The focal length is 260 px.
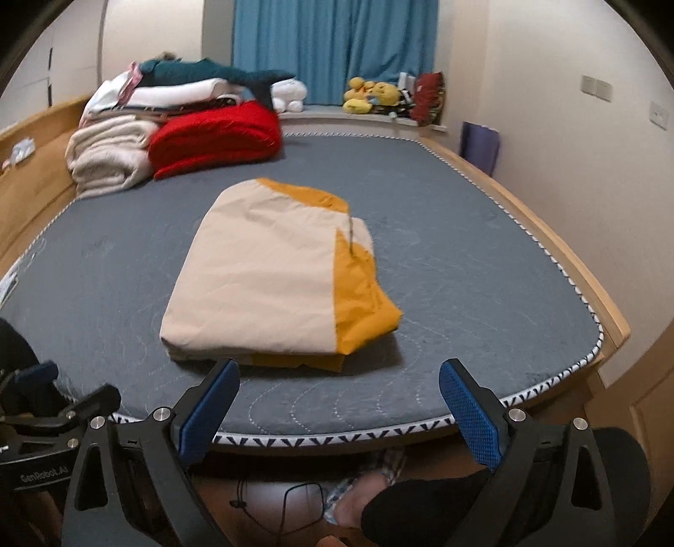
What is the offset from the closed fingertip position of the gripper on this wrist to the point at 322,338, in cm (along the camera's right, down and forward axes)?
(-1.7, 2.3, 15.1)

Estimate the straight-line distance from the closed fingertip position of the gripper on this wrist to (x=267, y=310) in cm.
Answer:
18.0

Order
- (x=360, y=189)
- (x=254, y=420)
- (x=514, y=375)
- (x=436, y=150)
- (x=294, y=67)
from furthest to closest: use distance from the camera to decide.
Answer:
1. (x=294, y=67)
2. (x=436, y=150)
3. (x=360, y=189)
4. (x=514, y=375)
5. (x=254, y=420)

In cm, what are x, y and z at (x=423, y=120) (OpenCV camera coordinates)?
(54.5, -104.7, 134.3)

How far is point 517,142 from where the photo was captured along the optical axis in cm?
102.5

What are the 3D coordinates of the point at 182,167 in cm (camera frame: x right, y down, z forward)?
(-66.3, -50.4, 88.1)

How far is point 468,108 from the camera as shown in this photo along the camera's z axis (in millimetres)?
1254

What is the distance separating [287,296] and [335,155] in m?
0.946

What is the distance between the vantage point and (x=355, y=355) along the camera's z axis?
0.346 meters

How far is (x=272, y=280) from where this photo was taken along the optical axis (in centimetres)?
31.5

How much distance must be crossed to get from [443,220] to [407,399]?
525mm

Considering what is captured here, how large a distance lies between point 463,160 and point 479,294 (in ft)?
3.155

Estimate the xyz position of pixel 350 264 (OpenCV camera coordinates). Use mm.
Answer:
(17, -27, 335)

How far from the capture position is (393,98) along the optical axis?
1.311m

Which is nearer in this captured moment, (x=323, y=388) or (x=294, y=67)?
(x=323, y=388)

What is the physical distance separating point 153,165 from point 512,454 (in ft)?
4.257

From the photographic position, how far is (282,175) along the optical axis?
2.773 feet

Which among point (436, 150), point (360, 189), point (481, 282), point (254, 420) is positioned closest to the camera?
point (254, 420)

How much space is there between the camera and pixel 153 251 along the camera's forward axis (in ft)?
1.613

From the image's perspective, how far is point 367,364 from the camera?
0.337 metres

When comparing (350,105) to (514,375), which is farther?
(350,105)

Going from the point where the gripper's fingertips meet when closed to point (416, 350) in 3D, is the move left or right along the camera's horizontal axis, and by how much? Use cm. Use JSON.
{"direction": "right", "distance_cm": 11.3}

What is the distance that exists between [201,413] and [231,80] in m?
1.332

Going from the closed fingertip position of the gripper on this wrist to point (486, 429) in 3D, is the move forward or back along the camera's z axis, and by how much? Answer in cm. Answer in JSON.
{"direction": "back", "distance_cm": 6.1}

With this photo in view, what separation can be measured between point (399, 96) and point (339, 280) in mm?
1634

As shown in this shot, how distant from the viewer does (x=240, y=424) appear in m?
0.263

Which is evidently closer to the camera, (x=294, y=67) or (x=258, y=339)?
(x=258, y=339)
